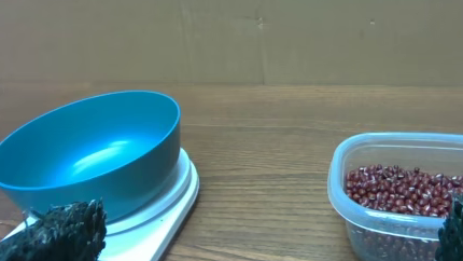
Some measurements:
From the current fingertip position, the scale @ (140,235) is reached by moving 0.124m left, 0.177m down and 0.159m forward.
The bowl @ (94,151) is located 0.367m from the end effector's fingertips.
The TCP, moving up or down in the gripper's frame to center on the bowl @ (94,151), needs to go 0.154m down.
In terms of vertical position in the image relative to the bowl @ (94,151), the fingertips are further down.
